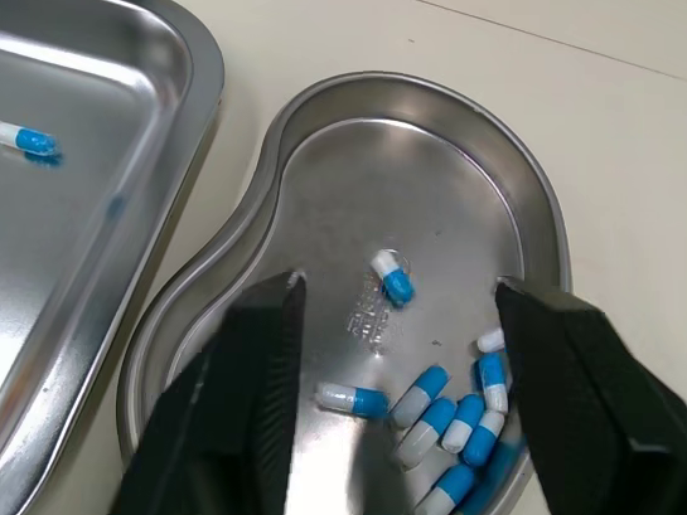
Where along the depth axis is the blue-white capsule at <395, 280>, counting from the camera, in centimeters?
The depth is 17 centimeters.
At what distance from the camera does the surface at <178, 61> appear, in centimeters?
Roughly 19 centimeters from the viewpoint.
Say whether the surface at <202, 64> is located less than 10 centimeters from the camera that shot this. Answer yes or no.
no
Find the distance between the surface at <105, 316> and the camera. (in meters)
Its depth is about 0.13 meters.
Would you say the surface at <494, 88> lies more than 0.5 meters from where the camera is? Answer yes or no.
no
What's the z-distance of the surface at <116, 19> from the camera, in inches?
It's about 7 inches away.
